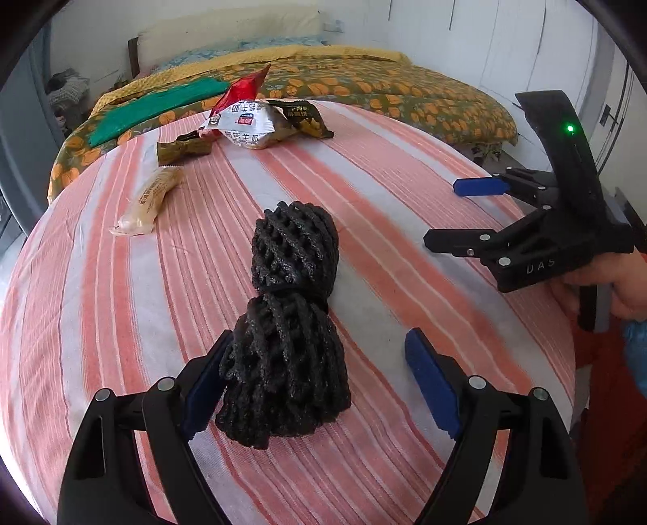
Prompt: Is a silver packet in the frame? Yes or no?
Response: yes

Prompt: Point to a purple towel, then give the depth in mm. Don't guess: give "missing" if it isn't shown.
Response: missing

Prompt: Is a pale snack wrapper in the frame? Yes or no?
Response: yes

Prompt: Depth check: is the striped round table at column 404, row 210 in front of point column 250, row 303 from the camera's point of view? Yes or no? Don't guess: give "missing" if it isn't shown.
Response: no

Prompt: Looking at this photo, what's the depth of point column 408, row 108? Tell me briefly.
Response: 544 mm from the camera.

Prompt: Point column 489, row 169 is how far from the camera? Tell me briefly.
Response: 1283 mm or so.

